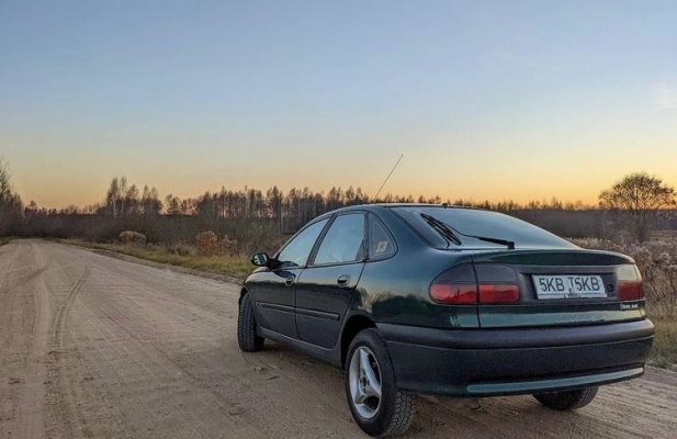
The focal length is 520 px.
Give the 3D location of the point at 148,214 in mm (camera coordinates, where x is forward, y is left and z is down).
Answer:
(56312, 20407, -531)

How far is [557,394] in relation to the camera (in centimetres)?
398

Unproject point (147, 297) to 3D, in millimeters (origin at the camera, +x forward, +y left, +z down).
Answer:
(10914, 3978, 1635)

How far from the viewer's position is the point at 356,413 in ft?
11.8

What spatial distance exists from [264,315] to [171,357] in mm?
1160

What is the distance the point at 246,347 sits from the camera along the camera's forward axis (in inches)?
233

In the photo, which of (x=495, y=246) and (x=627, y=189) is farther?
(x=627, y=189)

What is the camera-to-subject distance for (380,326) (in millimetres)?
3367

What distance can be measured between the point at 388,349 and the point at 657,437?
1.89m

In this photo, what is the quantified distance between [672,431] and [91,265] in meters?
21.8

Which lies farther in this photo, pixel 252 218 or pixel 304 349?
pixel 252 218

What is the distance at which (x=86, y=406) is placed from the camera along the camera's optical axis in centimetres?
404

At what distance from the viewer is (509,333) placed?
2930 mm

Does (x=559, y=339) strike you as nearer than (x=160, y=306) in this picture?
Yes

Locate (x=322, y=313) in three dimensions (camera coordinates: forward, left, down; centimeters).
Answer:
(416, 13, 74)

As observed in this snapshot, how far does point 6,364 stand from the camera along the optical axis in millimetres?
5383

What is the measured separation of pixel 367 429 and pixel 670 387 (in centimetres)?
301

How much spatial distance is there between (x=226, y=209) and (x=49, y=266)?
16790 millimetres

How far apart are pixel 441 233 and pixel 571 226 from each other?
25452mm

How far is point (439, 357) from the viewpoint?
9.50ft

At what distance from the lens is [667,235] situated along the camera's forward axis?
2294 centimetres

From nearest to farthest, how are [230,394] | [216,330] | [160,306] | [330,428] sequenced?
[330,428] → [230,394] → [216,330] → [160,306]

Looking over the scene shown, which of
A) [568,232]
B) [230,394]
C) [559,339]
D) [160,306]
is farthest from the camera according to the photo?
[568,232]
